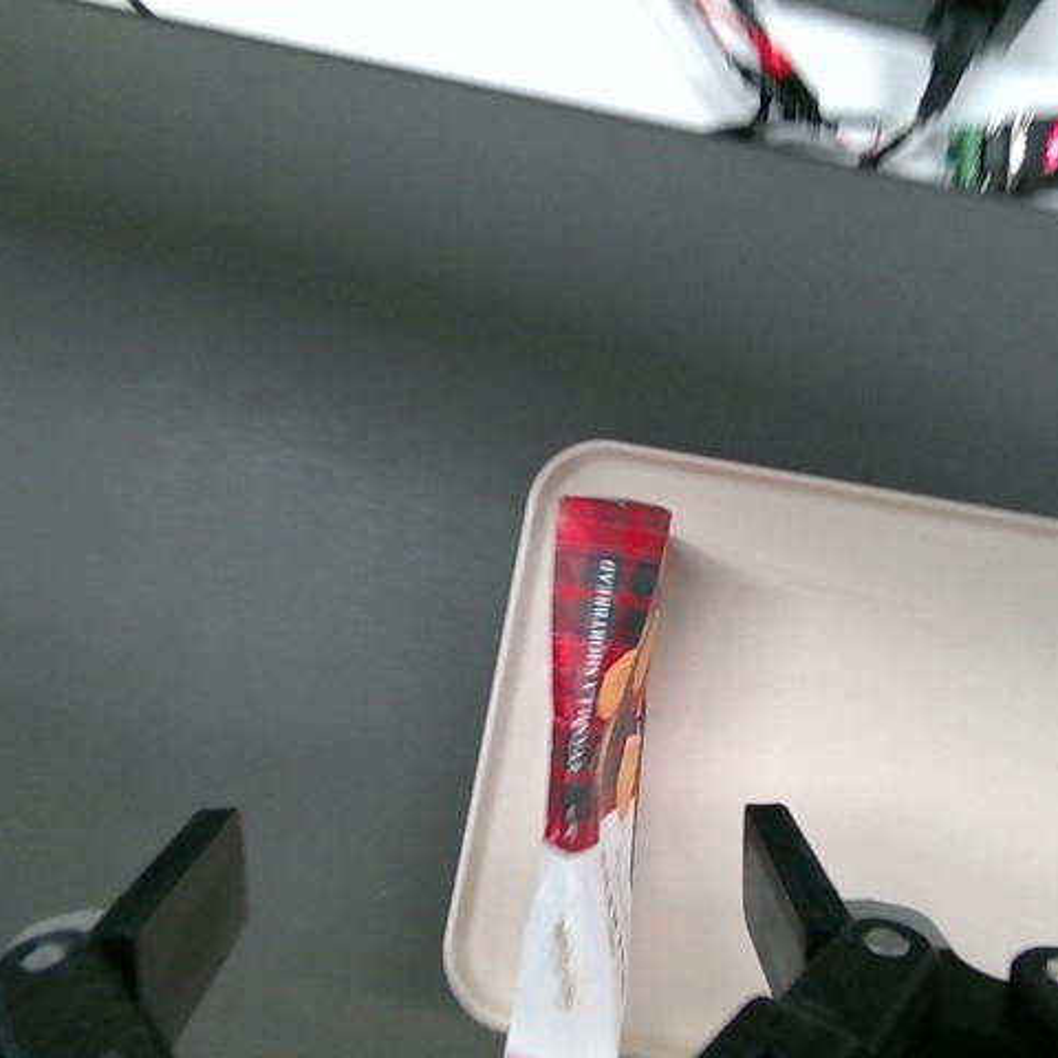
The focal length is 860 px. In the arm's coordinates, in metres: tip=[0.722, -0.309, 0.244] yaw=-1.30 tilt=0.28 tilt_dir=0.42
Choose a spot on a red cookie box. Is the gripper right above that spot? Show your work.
Red cookie box: pixel (594, 730)
Going straight down, the gripper lands at: (544, 711)
Offset right in the picture ≈ 0.022 m
Offset up in the picture ≈ 0.002 m
Picture right, in the arm's axes = (cos(yaw), sin(yaw)) = (cos(-1.30), sin(-1.30)) = (0.267, -0.964)
Picture up, in the arm's axes = (-sin(yaw), cos(yaw)) = (0.964, 0.267)
Move = offset right · picture right + offset up · picture up = 0.022 · (0.267, -0.964) + 0.002 · (0.964, 0.267) = (0.008, -0.021) m
New position = tip + move = (0.722, -0.309) + (0.008, -0.021) = (0.730, -0.330) m
Distance to move = √(0.008² + (-0.021)²) = 0.022 m
Lined up (within 0.02 m)? 0.022 ≥ 0.02, so no
